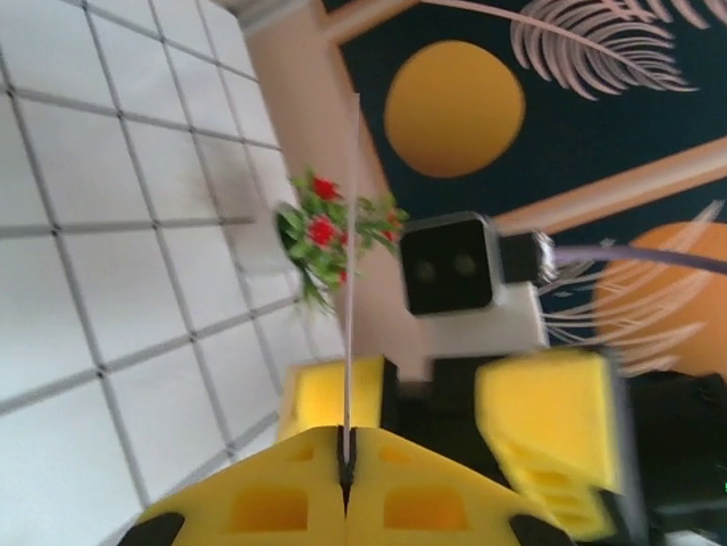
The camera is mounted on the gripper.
Q: Which object has the greater depth, the point at (417,244) or the point at (313,518)?
A: the point at (417,244)
Q: Please tell me the depth of the point at (264,350) as seen from the camera.
A: 52.9 centimeters
Q: Distance from camera: which is greater, the point at (72,200) or the point at (645,309)?
A: the point at (645,309)
Q: What is the range offset of the point at (229,461) behind the point at (417,278)?
A: 19.6 centimeters
Q: What's the straight distance from the point at (417,278) over to the point at (72,200)?
A: 26.9 centimeters
